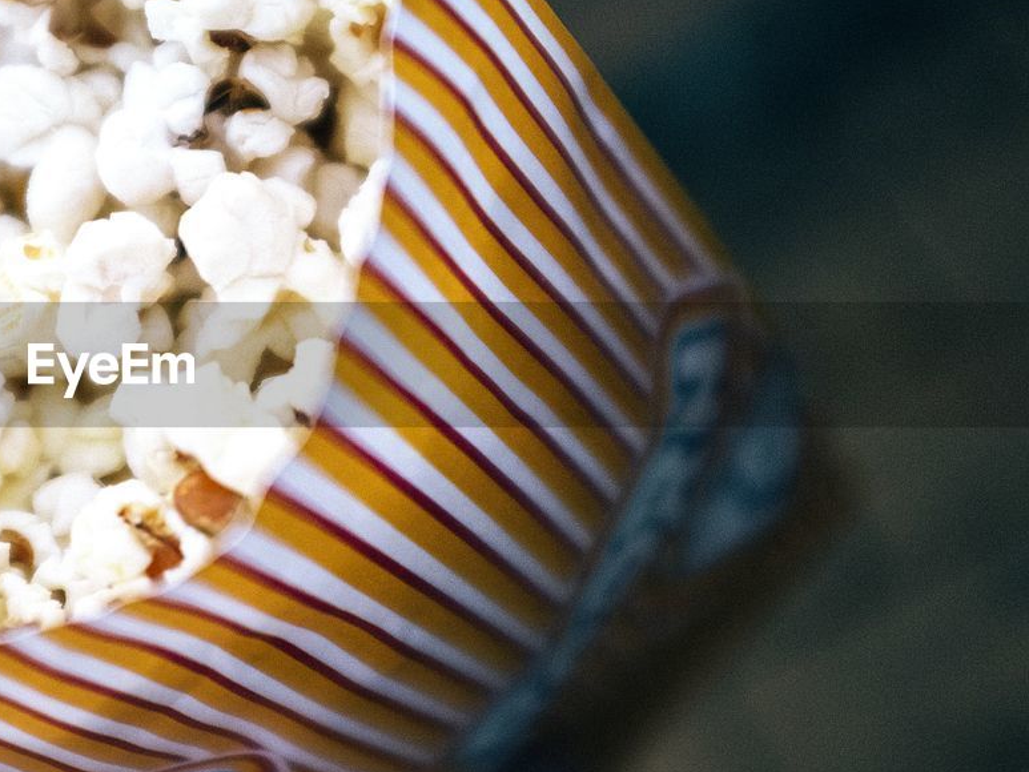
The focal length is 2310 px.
**Question:** Give the depth of the popcorn near (229, 9) relative to the camera. Answer in a sentence.
**Answer:** In camera coordinates, the popcorn near (229, 9) has a depth of 345mm.

